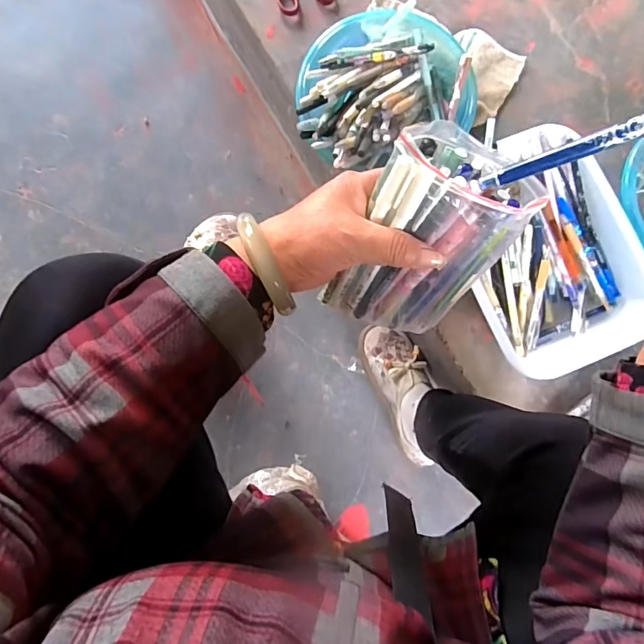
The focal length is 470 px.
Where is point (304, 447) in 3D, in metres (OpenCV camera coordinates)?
(-0.028, 0.205, 0.783)

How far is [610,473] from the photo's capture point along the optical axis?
0.284m

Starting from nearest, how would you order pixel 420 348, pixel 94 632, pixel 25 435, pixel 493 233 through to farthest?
pixel 94 632 < pixel 25 435 < pixel 493 233 < pixel 420 348

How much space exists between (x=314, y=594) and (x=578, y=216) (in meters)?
0.545

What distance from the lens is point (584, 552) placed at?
29.1cm

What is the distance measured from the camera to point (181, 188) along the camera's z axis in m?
0.811

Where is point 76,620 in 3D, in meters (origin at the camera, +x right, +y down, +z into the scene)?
(-0.114, 0.139, 0.228)

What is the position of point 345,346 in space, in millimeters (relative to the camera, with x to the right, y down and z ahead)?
(41, 40, 798)

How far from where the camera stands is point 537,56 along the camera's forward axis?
667 mm

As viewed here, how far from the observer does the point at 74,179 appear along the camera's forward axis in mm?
804

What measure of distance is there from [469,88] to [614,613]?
54.7cm

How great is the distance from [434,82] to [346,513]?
0.655m

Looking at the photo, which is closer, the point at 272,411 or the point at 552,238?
the point at 552,238

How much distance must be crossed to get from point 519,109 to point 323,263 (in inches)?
21.31

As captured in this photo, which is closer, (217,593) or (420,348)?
(217,593)

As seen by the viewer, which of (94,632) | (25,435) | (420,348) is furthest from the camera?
(420,348)

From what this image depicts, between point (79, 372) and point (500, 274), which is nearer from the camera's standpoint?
point (79, 372)

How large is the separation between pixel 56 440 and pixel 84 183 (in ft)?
2.217

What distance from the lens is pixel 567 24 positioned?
2.211 feet

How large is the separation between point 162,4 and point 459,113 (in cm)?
63.8

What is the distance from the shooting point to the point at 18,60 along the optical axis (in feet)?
2.714

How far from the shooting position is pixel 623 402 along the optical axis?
0.277 metres

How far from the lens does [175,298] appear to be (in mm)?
283
